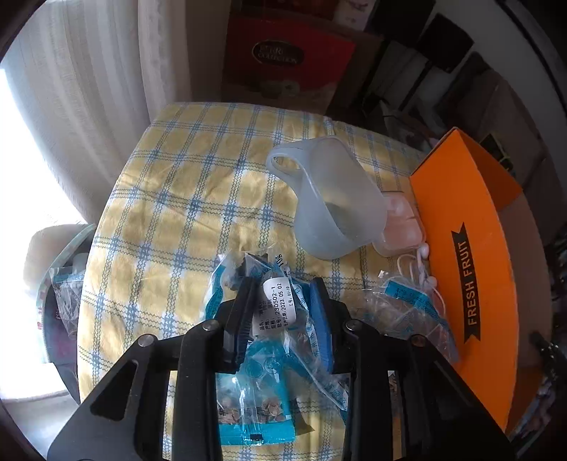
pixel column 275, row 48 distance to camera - 363 mm
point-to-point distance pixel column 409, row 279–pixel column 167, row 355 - 192 mm
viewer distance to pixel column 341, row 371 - 62 mm
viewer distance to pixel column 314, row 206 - 110 mm
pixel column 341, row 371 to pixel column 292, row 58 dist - 542 mm
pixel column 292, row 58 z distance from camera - 386 mm
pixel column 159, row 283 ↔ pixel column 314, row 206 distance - 114 mm
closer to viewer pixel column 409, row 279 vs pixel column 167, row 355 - pixel column 167, row 355
